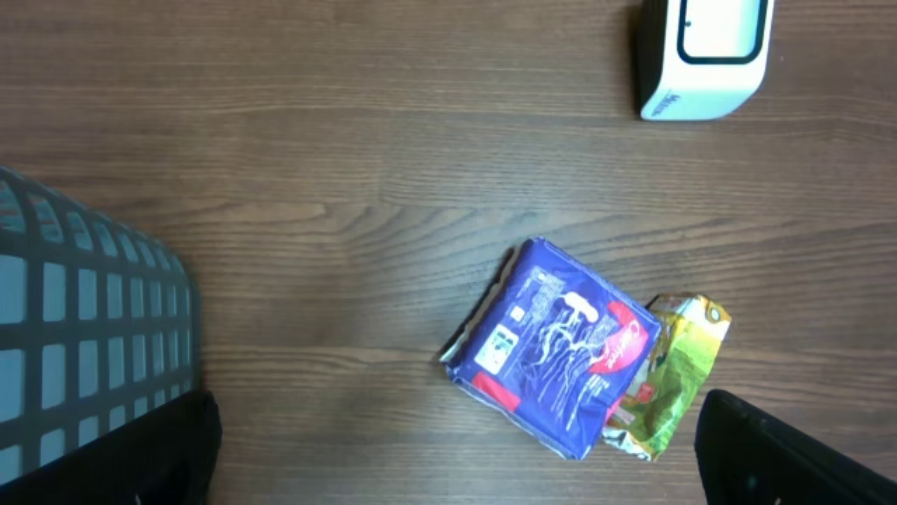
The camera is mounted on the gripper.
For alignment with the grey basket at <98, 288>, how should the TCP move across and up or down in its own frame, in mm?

The alignment correction needed for the grey basket at <98, 288> in the gripper's frame is 180 mm to the left and 45 mm down.

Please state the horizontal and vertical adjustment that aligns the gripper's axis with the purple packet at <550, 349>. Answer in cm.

The in-plane displacement from the gripper axis to the purple packet at <550, 349> amounts to 7.4 cm to the right and 14.0 cm down.

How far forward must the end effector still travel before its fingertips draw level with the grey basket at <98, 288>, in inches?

That'd be 5.1 in.

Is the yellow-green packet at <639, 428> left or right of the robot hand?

That's right.

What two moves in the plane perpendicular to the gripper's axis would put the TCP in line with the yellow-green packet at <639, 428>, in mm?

Move 143 mm to the right and 197 mm down.

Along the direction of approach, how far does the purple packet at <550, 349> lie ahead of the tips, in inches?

7.9 in or so.

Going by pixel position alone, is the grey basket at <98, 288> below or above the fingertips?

The grey basket at <98, 288> appears above the fingertips in the picture.

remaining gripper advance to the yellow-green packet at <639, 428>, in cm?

Around 17.9 cm to go.

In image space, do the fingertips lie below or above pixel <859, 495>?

The fingertips appear above pixel <859, 495> in the frame.

